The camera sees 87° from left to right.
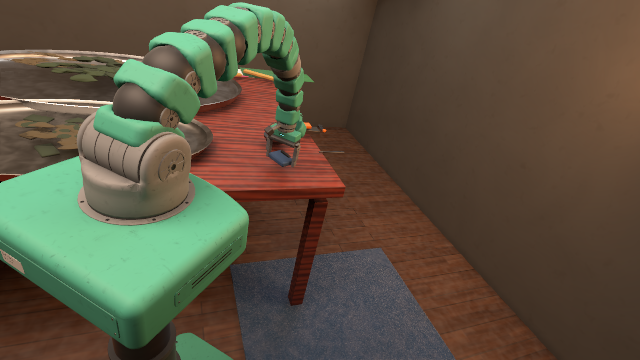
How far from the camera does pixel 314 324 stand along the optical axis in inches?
62.85

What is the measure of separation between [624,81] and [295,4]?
7.964 ft

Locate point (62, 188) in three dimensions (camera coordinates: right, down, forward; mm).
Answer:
(-441, 15, 575)

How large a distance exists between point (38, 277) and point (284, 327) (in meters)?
1.219

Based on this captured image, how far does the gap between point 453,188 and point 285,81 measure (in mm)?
1708

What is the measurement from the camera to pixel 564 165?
1.666m

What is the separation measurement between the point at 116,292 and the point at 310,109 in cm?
327.2

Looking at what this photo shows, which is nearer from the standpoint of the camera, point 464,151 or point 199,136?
point 199,136

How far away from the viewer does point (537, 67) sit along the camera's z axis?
1780 millimetres

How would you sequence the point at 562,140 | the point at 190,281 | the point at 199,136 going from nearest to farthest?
the point at 190,281 → the point at 199,136 → the point at 562,140

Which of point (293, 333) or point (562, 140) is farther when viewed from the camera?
point (562, 140)

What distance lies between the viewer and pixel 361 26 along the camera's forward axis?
3.266 metres

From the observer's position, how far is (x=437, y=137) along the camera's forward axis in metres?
2.481

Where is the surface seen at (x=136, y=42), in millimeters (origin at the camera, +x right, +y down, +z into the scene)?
(-1485, -1113, 2719)

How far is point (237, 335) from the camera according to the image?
149.1 cm

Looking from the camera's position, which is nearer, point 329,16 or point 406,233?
point 406,233

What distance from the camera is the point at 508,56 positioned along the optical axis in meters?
1.935

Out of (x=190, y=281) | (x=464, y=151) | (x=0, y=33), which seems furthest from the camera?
(x=0, y=33)

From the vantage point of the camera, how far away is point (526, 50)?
1.835 metres

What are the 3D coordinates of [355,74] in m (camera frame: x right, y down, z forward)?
(0.373, -1.108, 3.526)

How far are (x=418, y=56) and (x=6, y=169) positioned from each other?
8.415 feet

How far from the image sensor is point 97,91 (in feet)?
5.121

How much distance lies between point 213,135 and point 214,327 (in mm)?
852
